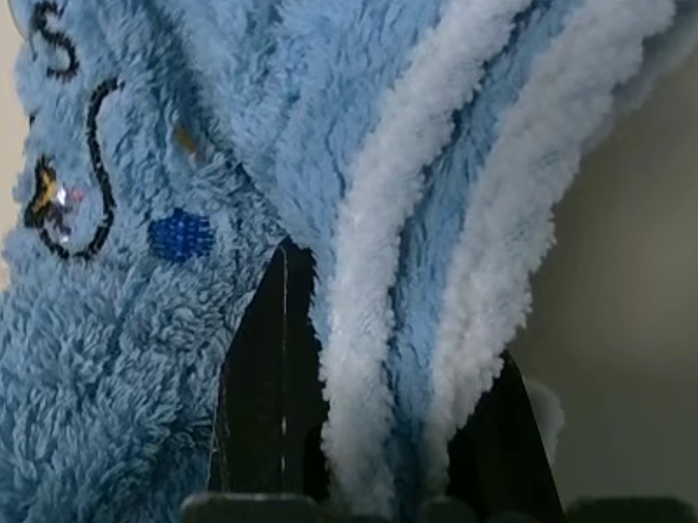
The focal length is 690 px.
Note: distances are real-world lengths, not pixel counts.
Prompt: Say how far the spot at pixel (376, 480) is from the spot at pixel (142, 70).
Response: 7.7 cm

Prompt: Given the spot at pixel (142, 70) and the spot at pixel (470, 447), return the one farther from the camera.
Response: the spot at pixel (142, 70)

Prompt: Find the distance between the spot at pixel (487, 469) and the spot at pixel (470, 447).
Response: 0.4 cm

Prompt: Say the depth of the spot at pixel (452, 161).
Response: 8.9 cm

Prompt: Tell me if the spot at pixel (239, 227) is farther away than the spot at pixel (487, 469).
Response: yes

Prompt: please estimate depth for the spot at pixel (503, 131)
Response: 8.6 cm

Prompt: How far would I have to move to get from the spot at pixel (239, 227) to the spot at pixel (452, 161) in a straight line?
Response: 4.2 cm

